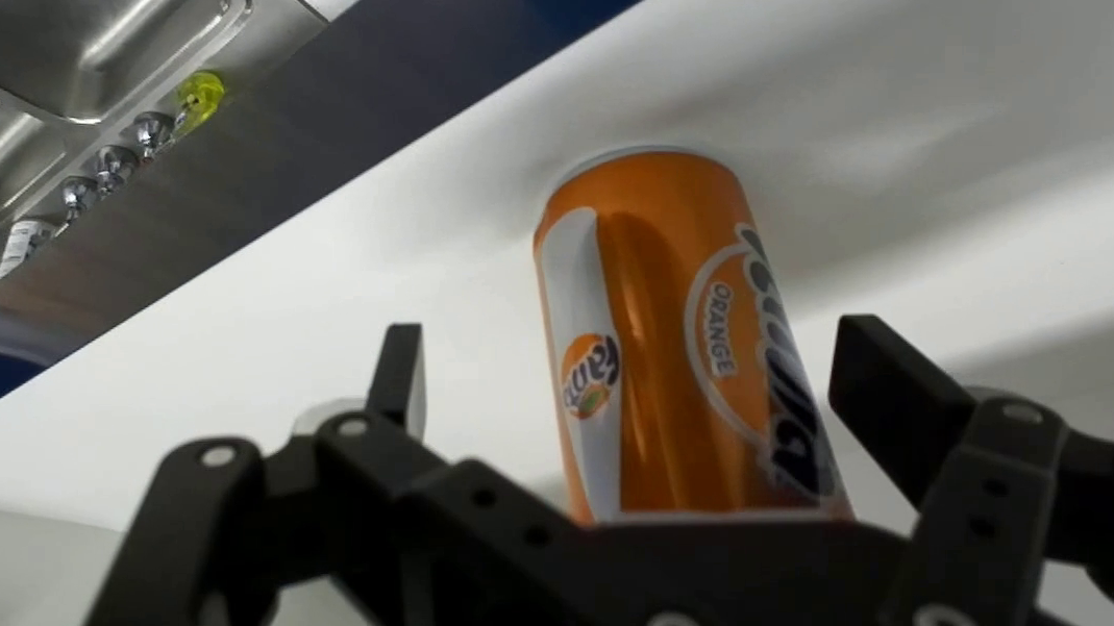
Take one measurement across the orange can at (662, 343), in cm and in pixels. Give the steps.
Physical size ≈ 5.3 cm
Edge pixels: (549, 360), (789, 326)
Size in the image = √((789 - 549)² + (360 - 326)²) = 242 px
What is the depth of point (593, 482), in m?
0.153
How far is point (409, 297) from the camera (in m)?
0.236
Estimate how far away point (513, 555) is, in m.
0.083
